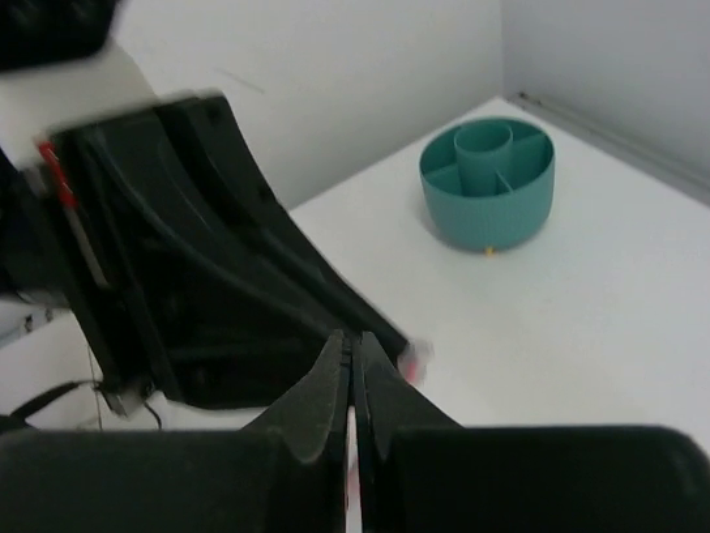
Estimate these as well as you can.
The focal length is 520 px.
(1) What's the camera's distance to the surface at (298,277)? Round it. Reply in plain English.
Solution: From the lens, the surface at (298,277) is about 17 cm away.
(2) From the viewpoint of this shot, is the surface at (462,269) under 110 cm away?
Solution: Yes.
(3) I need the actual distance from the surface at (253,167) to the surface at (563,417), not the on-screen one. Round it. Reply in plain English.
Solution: The actual distance between the surface at (253,167) and the surface at (563,417) is close to 38 cm.
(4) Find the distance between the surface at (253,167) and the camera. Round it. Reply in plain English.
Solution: From the lens, the surface at (253,167) is about 18 cm away.
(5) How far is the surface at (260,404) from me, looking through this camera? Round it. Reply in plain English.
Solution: Seen from the camera, the surface at (260,404) lies at a depth of 18 cm.
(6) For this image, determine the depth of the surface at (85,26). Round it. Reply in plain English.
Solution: By my estimate, the surface at (85,26) is 15 cm from the camera.
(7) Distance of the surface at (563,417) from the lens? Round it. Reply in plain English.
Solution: The z-distance from the camera to the surface at (563,417) is 45 cm.
